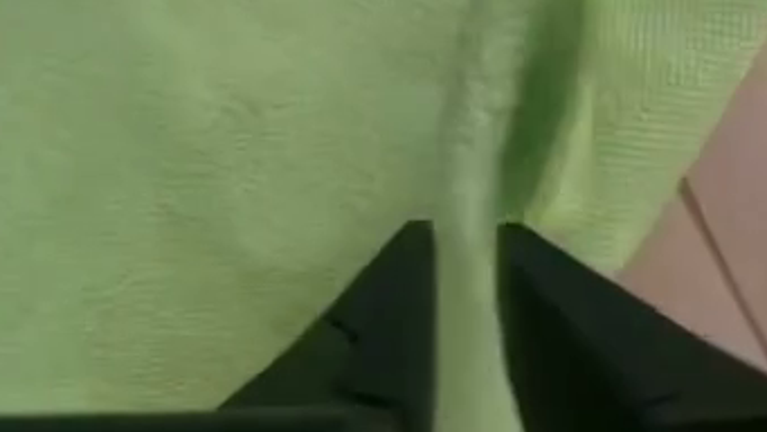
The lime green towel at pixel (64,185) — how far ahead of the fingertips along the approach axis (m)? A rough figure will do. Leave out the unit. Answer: 0.08
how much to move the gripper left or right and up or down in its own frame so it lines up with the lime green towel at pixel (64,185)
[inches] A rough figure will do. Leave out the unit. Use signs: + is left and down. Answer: (+4, +1)
